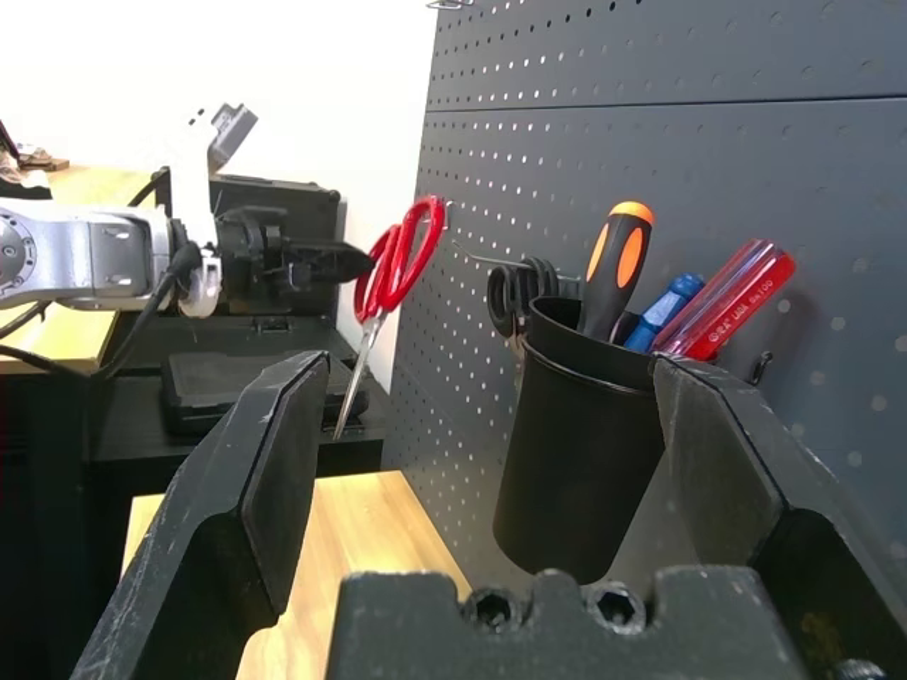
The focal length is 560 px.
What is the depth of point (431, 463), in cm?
60.0
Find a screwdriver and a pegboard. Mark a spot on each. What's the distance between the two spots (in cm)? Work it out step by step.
Screwdriver: pixel (618, 254), depth ≈ 27.0 cm
Pegboard: pixel (801, 169), depth ≈ 24.4 cm
Difference in the image plane ≈ 8.0 cm
Depth difference = 27.0 - 24.4 = 2.6 cm
Straight-line distance = sqrt(difference in the image plane^2 + depth difference^2) = sqrt(8.0^2 + 2.6^2) = 8.4 cm
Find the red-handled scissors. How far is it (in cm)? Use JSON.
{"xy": [391, 279], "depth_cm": 34.9}
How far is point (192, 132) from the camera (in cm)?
32.4
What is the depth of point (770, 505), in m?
0.08
